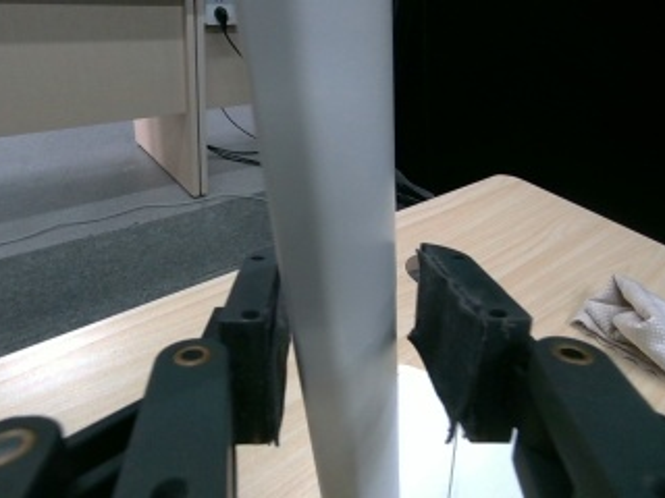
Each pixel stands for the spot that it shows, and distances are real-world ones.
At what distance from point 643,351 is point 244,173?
1685mm

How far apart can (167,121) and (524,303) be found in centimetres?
156.9

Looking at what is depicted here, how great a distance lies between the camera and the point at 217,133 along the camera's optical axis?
81.40 inches

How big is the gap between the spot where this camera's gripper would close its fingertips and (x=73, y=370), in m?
0.22

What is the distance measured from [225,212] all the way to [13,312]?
71.5 centimetres

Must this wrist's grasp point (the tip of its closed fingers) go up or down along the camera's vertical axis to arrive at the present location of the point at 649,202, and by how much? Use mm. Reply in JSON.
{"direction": "up", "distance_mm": 112}

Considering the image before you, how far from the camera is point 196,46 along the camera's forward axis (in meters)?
1.35

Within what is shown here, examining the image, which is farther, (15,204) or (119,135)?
(119,135)

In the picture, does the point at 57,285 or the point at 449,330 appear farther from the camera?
the point at 57,285

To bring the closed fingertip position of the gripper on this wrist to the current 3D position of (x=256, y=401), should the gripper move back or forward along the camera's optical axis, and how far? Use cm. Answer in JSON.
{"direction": "back", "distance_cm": 3.7}

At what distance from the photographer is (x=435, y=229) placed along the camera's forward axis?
439 millimetres

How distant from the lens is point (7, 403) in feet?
0.76

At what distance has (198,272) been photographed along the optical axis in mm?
1305

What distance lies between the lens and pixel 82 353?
26.5 cm

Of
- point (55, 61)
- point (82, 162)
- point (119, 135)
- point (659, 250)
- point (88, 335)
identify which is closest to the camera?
point (88, 335)

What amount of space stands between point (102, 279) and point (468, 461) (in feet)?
4.00

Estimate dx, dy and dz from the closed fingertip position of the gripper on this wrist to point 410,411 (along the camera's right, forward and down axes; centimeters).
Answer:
(3.9, 14.9, 8.7)

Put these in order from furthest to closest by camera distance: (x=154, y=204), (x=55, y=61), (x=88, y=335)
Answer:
(x=154, y=204) > (x=55, y=61) > (x=88, y=335)

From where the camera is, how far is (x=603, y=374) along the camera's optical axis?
6.6 cm

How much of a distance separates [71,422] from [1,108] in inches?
49.19

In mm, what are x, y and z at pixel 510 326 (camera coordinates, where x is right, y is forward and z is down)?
(29, 74, 13)

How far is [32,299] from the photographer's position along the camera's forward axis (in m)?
1.13

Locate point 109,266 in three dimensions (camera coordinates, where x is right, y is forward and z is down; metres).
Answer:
(-0.645, 1.279, 0.051)

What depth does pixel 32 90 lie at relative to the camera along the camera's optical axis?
3.796 feet

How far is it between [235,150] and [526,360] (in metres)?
2.01

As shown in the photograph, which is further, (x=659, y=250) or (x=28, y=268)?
(x=28, y=268)

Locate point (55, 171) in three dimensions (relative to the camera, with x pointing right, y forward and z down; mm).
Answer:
(-1063, 1685, -299)
